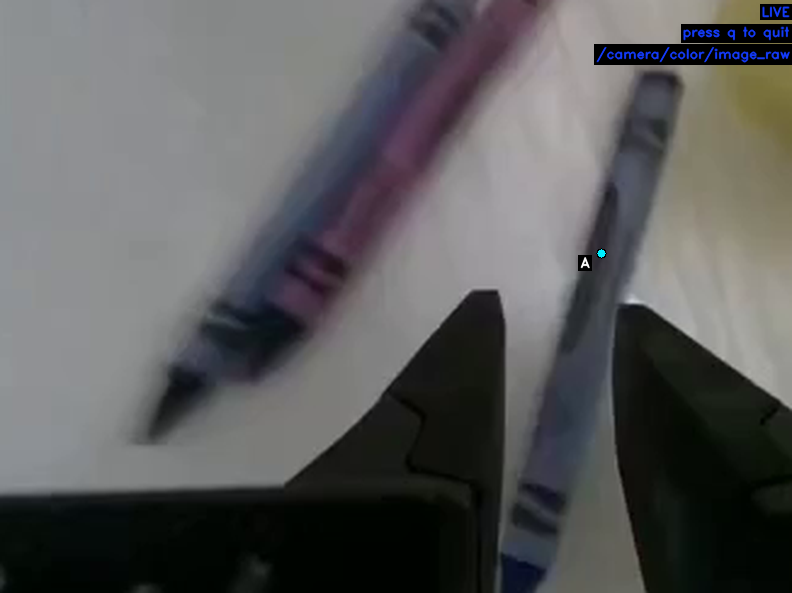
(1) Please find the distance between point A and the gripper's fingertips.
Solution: Around 42mm
